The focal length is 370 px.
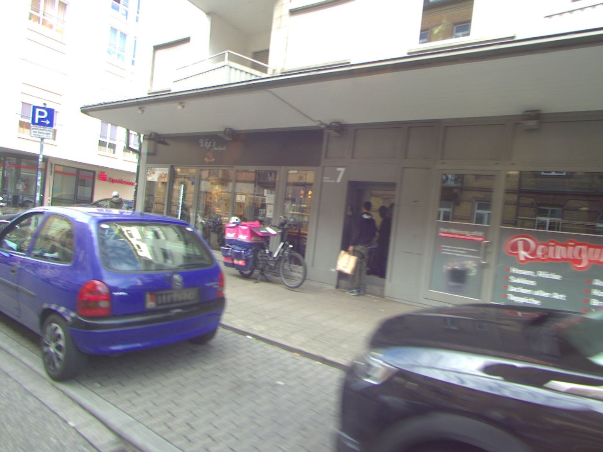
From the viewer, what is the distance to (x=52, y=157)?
2287cm

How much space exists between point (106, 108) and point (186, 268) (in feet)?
25.8

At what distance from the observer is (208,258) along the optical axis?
413 centimetres

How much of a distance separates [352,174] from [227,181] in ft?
26.5

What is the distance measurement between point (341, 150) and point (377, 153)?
88cm

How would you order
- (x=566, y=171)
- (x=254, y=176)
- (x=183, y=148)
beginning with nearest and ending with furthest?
(x=566, y=171) → (x=183, y=148) → (x=254, y=176)

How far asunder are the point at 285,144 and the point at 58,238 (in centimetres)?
557

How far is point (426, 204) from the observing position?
683 centimetres

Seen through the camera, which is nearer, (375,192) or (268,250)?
(268,250)

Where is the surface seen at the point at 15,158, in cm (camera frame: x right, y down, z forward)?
(-1726, -389, 2375)

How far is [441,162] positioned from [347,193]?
78.9 inches

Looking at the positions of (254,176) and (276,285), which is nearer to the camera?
(276,285)

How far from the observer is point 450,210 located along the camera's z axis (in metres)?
8.84

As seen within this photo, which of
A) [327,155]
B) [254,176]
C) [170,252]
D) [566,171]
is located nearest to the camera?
[170,252]

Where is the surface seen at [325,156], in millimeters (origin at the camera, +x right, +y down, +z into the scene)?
(524, -1451, 8146)

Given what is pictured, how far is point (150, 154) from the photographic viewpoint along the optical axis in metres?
11.9

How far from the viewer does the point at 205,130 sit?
10382 millimetres

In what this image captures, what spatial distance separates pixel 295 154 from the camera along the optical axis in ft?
28.3

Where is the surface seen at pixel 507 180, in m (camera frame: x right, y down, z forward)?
(3.47, -0.73, 6.06)

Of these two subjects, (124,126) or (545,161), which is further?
(124,126)

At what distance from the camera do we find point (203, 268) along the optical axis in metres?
3.82

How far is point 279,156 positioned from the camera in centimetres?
890

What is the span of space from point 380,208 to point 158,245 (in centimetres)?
629
